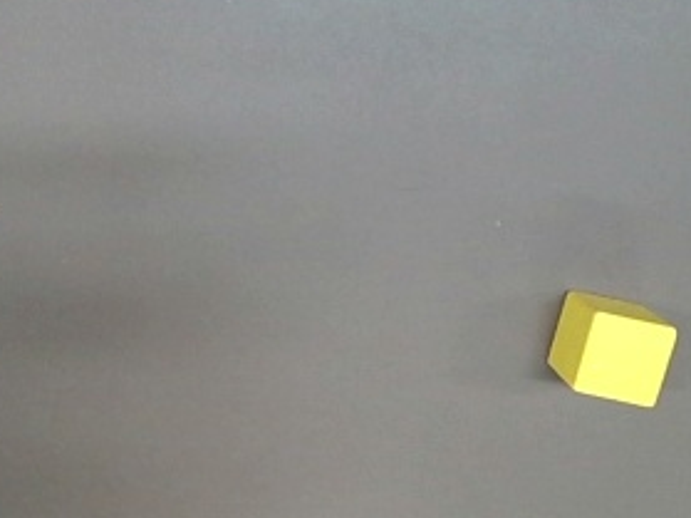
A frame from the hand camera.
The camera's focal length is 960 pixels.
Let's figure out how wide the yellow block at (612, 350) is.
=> Something like 7 cm.
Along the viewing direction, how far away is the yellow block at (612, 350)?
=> The yellow block at (612, 350) sits about 55 cm away.
